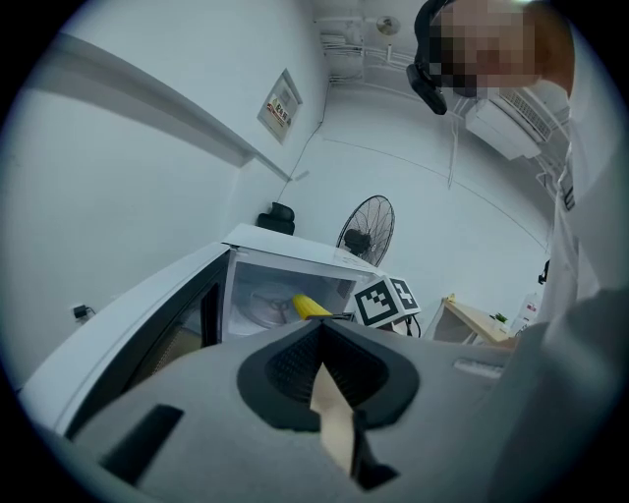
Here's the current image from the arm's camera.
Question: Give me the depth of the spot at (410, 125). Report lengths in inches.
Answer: Around 51.8 inches.

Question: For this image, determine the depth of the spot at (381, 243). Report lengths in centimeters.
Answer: Around 113.7 centimeters.

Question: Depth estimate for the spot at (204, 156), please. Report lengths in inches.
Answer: Around 28.8 inches.

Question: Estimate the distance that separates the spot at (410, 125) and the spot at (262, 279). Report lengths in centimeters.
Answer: Around 225.0 centimeters.

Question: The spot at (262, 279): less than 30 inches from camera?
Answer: Yes.

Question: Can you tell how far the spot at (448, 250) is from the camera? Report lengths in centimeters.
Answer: Around 139.0 centimeters.

